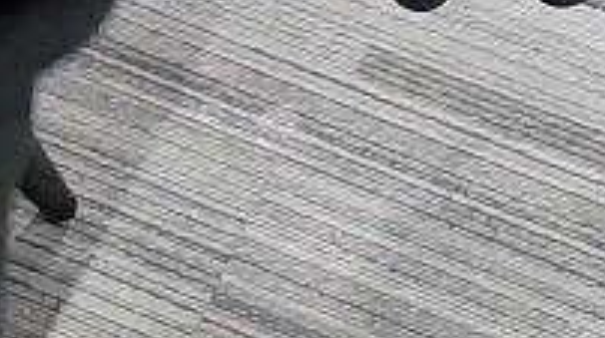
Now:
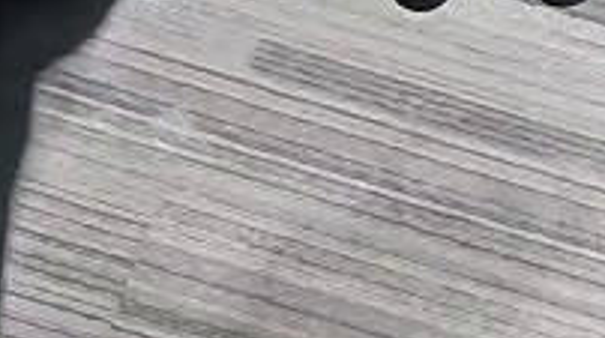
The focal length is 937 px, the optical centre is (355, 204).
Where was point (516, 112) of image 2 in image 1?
out of view
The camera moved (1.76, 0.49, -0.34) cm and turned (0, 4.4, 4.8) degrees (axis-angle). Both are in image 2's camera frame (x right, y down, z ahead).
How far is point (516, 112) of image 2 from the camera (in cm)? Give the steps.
Match in image 1: out of view, so can't triangulate
Estimated depth ≈ 68.5 cm
